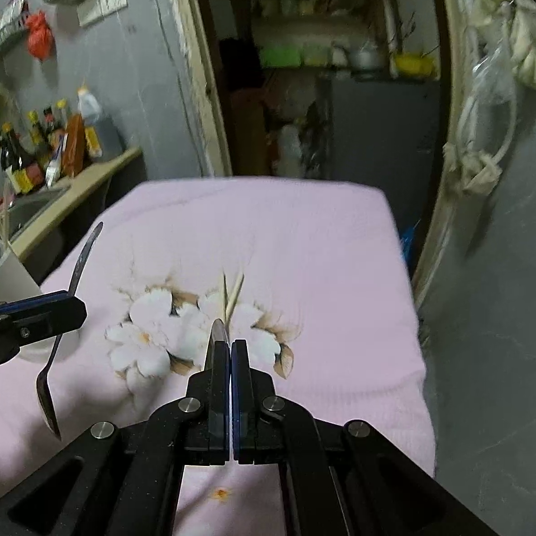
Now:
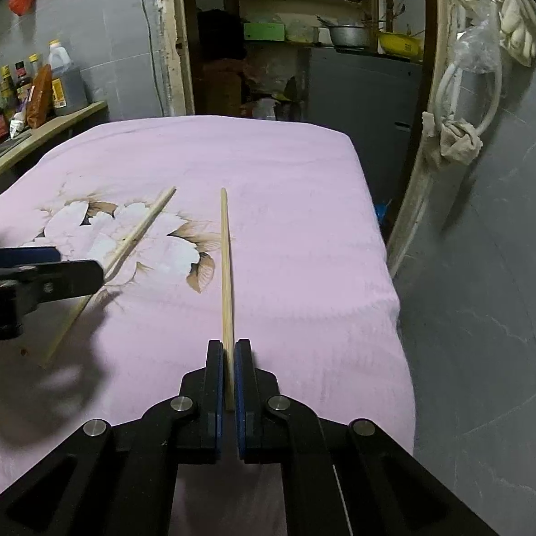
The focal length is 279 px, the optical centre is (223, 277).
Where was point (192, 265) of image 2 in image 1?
[276, 355]
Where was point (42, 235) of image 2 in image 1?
[128, 320]
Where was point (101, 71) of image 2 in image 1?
[133, 118]
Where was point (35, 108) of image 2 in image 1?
[71, 157]
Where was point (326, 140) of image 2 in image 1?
[364, 204]
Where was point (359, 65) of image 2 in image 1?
[378, 93]
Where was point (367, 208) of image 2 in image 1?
[403, 283]
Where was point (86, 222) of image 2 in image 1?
[174, 313]
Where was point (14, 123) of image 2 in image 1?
[50, 171]
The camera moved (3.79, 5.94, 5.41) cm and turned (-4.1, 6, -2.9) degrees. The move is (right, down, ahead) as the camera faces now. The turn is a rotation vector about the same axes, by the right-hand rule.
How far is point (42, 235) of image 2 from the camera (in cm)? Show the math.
Match in image 1: (128, 320)
Lens distortion: too large to triangulate
Estimated depth: about 21.9 cm
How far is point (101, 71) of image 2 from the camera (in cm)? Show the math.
Match in image 1: (133, 118)
Lens distortion: too large to triangulate
Estimated depth: about 58.4 cm
